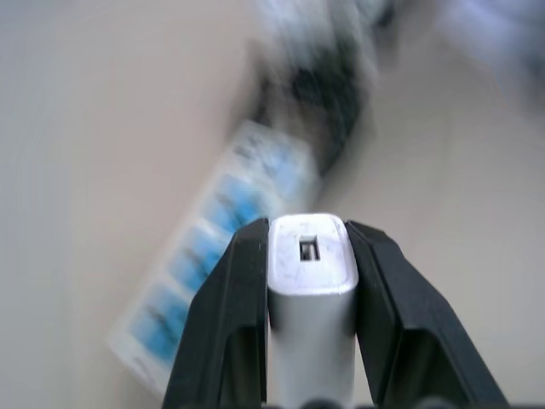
How far back from the lens is the white charger at 311,281?
The white charger at 311,281 sits about 7.7cm away.
Let me know the depth of the spot at 346,121.
Close to 23.9cm.
In the actual world, the spot at 366,264 is how far from the white charger at 311,281?
The distance is about 1.3cm.
